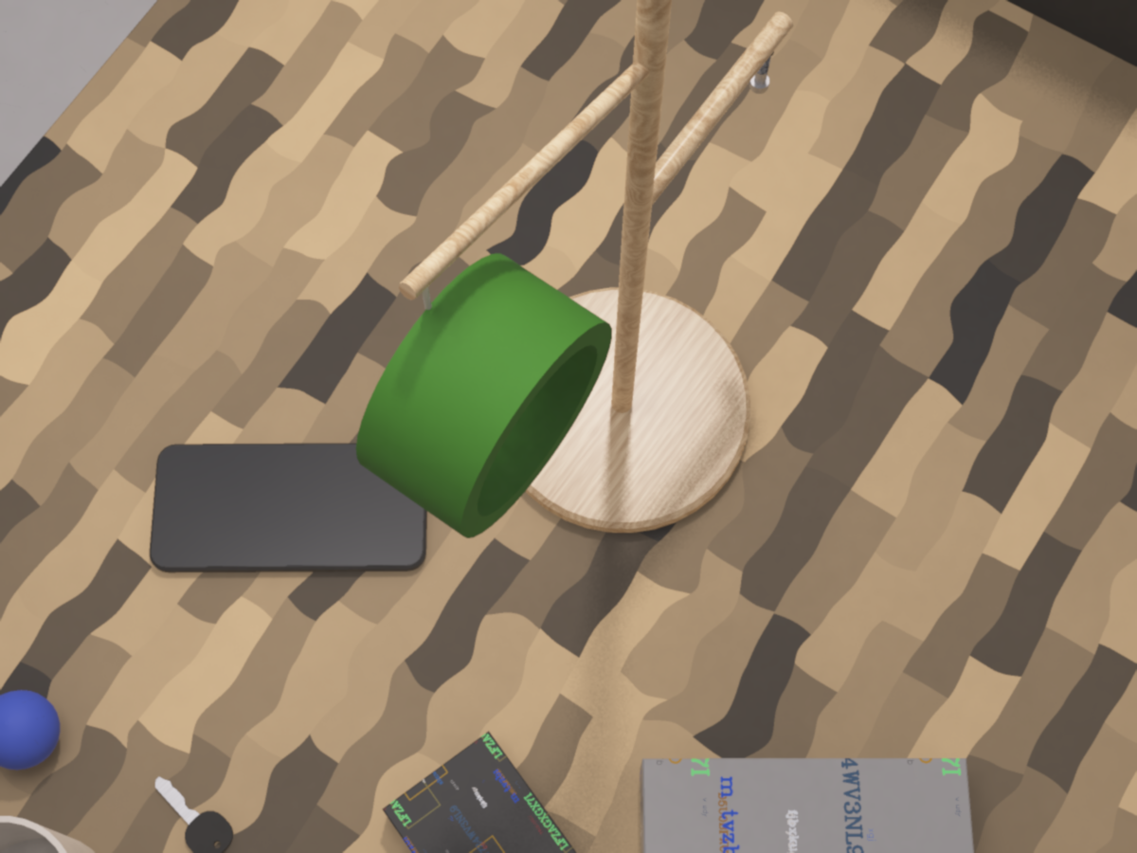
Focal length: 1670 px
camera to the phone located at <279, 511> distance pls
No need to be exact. 97 cm
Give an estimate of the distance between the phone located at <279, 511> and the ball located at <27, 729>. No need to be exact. 18 cm
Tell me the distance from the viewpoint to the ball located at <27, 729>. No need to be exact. 89 cm
